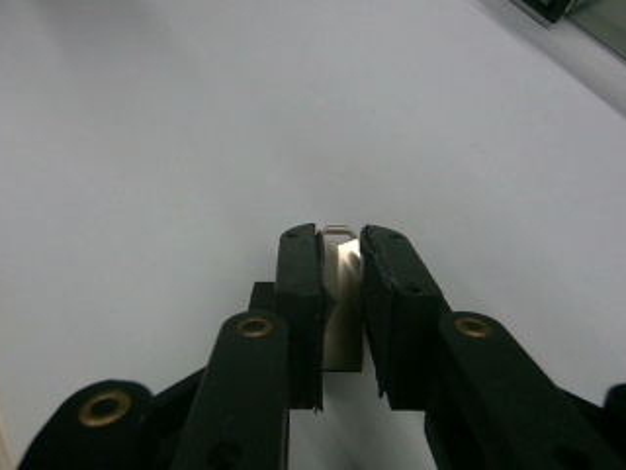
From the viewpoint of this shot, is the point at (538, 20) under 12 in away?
Yes
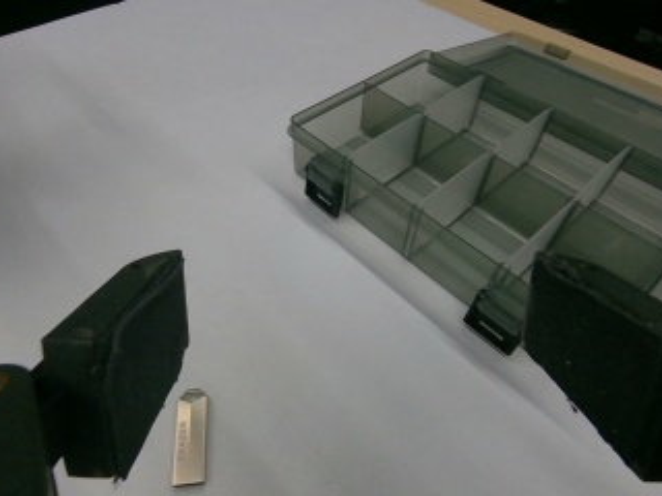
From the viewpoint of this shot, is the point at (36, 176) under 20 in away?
Yes
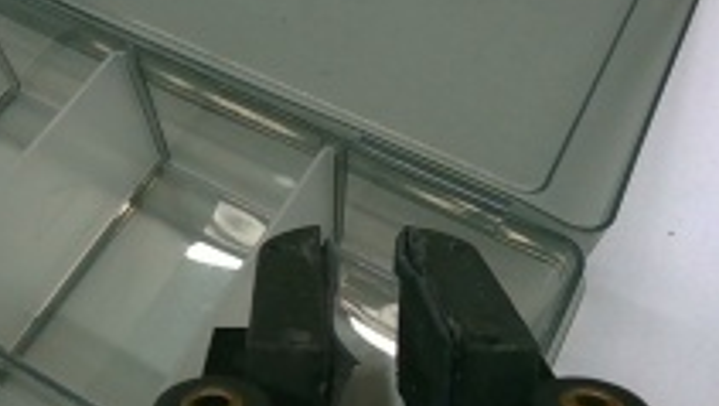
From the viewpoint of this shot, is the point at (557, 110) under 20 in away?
Yes
